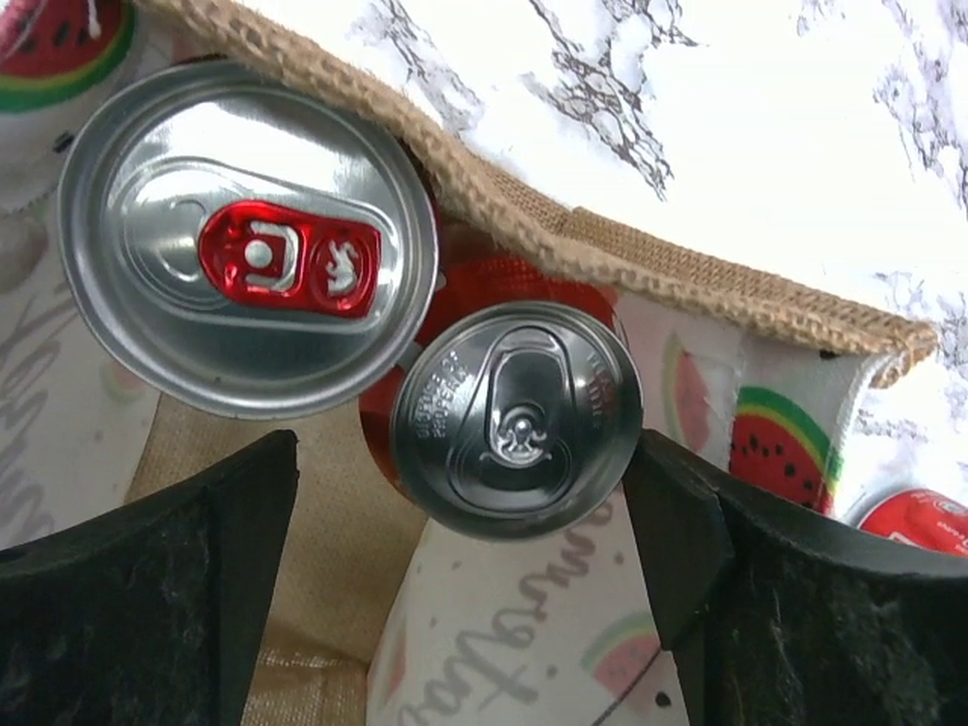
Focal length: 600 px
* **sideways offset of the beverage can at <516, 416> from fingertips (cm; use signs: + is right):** +1.3
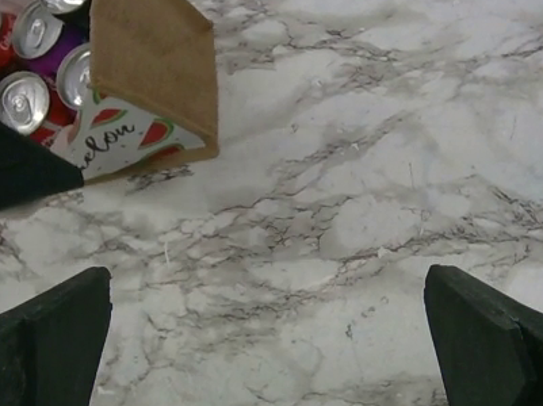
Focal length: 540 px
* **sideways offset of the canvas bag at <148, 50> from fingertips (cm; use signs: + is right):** -9.2
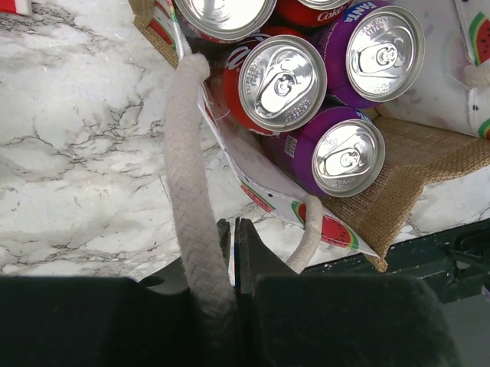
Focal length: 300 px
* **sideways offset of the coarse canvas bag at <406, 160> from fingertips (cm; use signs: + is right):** +11.7
